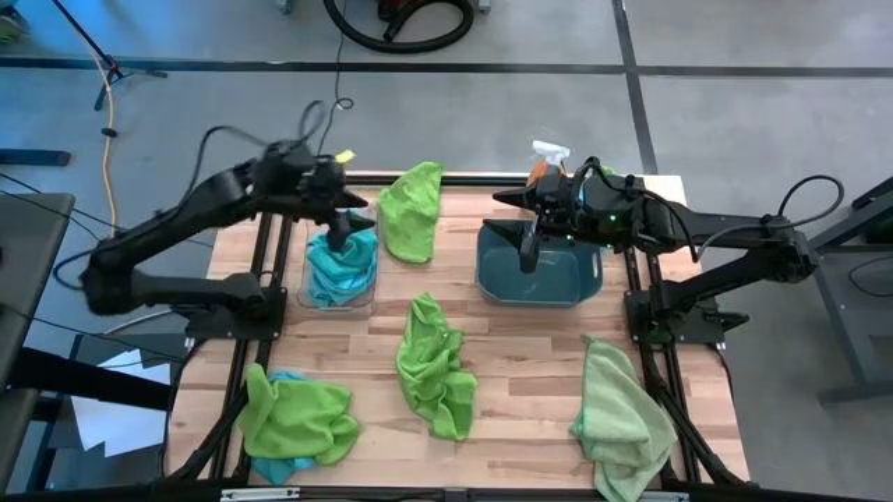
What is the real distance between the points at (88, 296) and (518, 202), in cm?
69.1
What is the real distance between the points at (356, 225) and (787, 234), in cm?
67.3
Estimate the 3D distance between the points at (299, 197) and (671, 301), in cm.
73.7
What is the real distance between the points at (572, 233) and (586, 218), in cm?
3.0
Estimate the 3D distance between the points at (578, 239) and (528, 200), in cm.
11.0
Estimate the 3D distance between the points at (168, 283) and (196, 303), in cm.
6.8
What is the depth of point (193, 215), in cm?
66.4
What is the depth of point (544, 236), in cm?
69.7
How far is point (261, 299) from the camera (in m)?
0.928
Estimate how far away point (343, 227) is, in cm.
72.8
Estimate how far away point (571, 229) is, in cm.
65.9
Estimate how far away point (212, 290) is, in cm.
85.7
